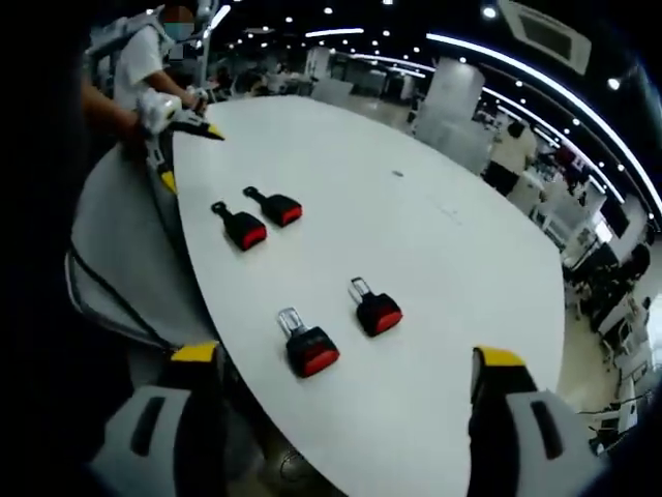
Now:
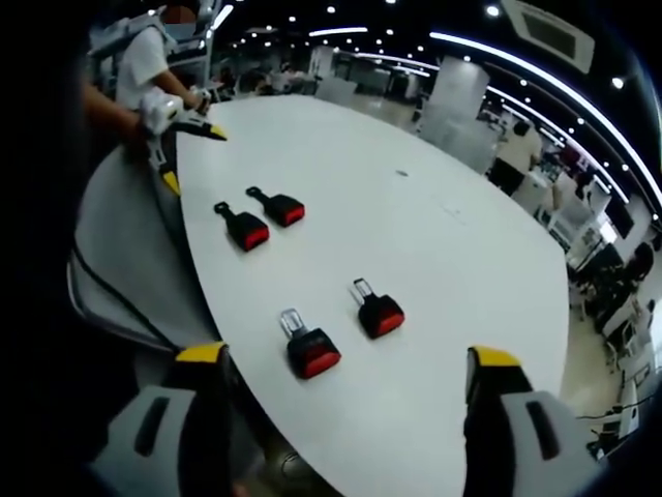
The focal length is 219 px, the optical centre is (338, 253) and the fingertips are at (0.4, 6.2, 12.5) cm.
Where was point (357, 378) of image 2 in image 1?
[357, 376]
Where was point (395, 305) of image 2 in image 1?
[393, 303]
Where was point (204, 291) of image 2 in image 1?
[201, 290]
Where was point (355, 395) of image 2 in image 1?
[356, 393]
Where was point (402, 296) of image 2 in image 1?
[399, 293]
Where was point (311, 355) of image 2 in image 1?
[310, 354]
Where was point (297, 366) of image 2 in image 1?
[297, 364]
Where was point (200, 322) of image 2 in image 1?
[197, 321]
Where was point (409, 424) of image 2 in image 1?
[412, 423]
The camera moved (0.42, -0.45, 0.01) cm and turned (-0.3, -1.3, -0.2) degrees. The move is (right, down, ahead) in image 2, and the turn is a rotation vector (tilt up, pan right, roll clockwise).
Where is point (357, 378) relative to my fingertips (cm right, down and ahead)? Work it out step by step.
In image 1: (357, 376)
Lens distortion: too large to triangulate
Estimated depth ≈ 22.7 cm
Right of the camera ≈ 2.2 cm
Down from the camera ≈ 14.6 cm
From the fingertips = (right, down, depth) - fingertips = (2.2, 14.6, 22.7) - (0.4, 6.2, 12.5) = (1.8, 8.4, 10.2) cm
If I closed now, would that point be between the fingertips? no
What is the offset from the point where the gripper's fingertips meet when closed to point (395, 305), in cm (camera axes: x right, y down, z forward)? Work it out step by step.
In image 1: (393, 303)
Lens distortion: small
Without the rotation = (393, 303) rotated by (0.3, 1.3, 0.2) degrees = (398, 302)
Disparity in x = 398 - 395 = 3 px, too small to triangulate
Estimated depth ≈ 27.0 cm
Right of the camera ≈ 7.3 cm
Down from the camera ≈ 6.7 cm
From the fingertips = (right, down, depth) - fingertips = (7.3, 6.7, 27.0) - (0.4, 6.2, 12.5) = (6.9, 0.5, 14.5) cm
If I closed now, would that point be between the fingertips? no
